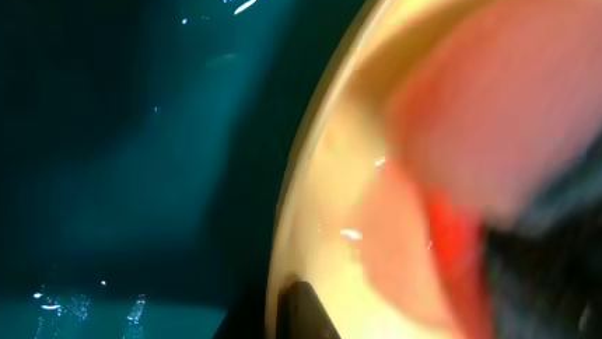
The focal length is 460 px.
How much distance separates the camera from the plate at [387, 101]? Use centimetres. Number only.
8.9
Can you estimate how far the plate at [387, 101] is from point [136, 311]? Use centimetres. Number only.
6.6
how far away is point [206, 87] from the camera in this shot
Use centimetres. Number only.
7.9
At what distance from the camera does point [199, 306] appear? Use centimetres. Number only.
9.7
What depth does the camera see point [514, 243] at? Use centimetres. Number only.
9.7
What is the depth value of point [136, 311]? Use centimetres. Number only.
9.3
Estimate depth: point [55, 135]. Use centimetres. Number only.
7.4
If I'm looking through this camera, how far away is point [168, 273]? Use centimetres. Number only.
9.2
